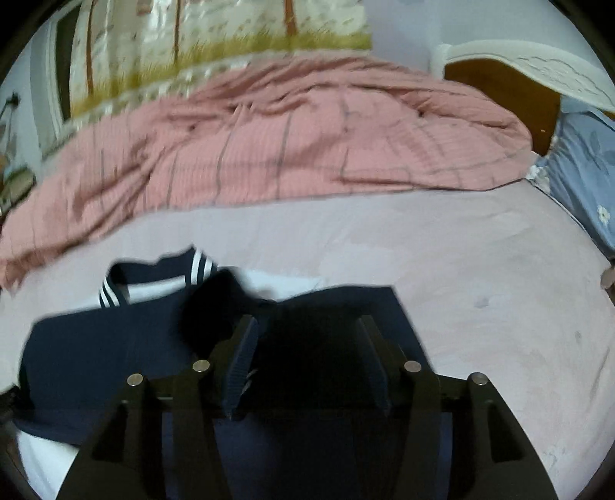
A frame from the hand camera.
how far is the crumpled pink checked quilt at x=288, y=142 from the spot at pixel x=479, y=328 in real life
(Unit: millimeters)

363 mm

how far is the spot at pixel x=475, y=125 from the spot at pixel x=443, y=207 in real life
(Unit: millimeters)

318 mm

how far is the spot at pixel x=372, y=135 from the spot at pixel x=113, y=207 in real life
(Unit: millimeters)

529 mm

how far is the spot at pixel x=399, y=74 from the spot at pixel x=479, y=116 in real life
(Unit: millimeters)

231 mm

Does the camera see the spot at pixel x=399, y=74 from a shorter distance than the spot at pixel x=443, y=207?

no

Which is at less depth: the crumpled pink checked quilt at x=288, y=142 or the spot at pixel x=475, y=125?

the crumpled pink checked quilt at x=288, y=142

